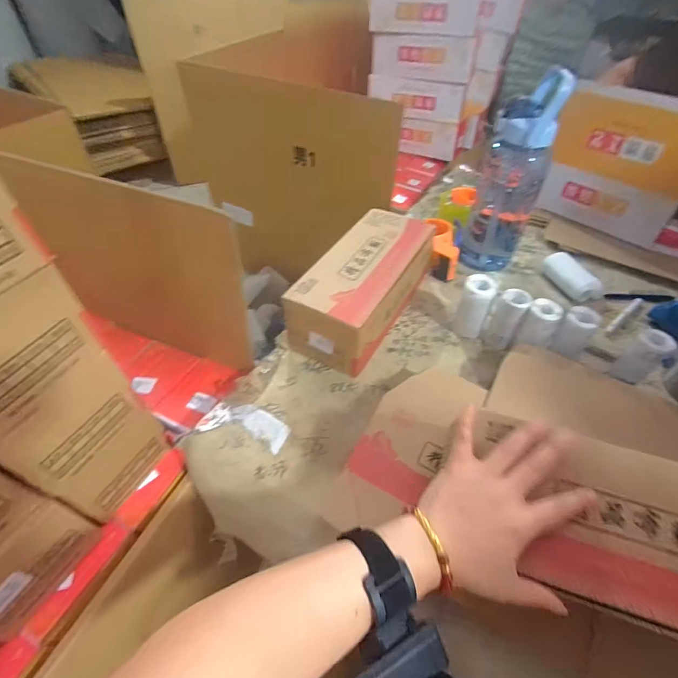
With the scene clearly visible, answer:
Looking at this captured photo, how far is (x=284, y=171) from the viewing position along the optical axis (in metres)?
1.162

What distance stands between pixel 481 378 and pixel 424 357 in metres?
0.096

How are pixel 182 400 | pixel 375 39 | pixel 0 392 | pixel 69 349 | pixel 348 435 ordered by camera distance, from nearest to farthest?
pixel 0 392
pixel 69 349
pixel 348 435
pixel 182 400
pixel 375 39

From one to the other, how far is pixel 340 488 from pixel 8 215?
1.331ft

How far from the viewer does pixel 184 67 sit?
1036 mm

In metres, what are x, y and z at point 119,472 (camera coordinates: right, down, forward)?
(-0.279, 0.172, 0.491)

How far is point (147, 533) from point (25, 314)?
31.3 centimetres

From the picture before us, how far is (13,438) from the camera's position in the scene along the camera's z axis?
0.355 m

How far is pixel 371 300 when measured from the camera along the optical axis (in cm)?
56.1

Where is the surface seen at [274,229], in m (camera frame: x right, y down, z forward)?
(-0.200, -0.339, 1.212)

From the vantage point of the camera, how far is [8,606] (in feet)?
1.307

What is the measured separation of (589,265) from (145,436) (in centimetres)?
103.6

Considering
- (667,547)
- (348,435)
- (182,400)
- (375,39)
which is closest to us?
(667,547)

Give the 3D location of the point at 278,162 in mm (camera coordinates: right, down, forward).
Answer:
(-177, -521, 1158)

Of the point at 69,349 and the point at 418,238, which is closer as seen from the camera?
the point at 69,349

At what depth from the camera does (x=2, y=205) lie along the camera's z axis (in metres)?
0.293

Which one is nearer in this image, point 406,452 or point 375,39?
point 406,452

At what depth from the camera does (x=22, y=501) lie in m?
0.384

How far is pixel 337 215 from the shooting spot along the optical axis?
3.827 ft

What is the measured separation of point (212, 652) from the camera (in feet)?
0.647

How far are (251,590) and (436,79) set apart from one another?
1.560m

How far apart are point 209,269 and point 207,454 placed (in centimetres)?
28.1
